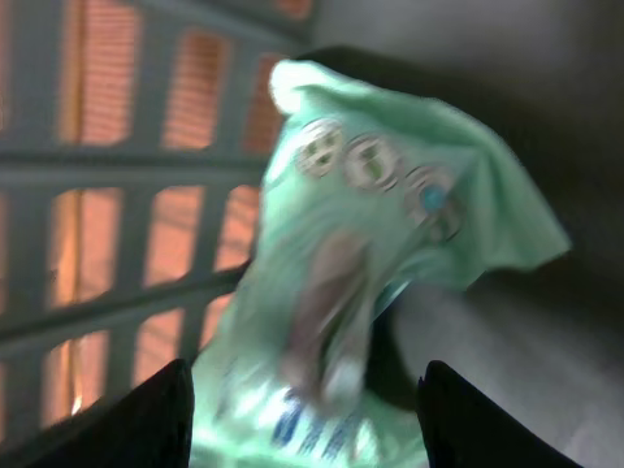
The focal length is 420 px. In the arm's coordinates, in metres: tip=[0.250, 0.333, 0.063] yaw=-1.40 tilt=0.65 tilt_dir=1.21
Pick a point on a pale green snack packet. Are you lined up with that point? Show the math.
Pale green snack packet: at (372, 247)
Going straight down, the gripper lands at: (320, 368)
Offset right in the image ≈ 0.009 m
Offset up in the image ≈ 0.030 m
Image right, in the arm's axes = (cos(yaw), sin(yaw)) = (cos(-1.40), sin(-1.40)) = (0.170, -0.985)
Image up, in the arm's axes = (-sin(yaw), cos(yaw)) = (0.985, 0.170)
Move = offset right * image right + offset up * image up = 0.009 * (0.170, -0.985) + 0.030 * (0.985, 0.170) = (0.031, -0.004) m
Target = tip + move = (0.250, 0.333) + (0.031, -0.004) = (0.281, 0.329) m
Length of the move = sqrt(0.031^2 + (-0.004)^2) = 0.031 m
Lined up (within 0.02 m)? 0.031 >= 0.02, so no
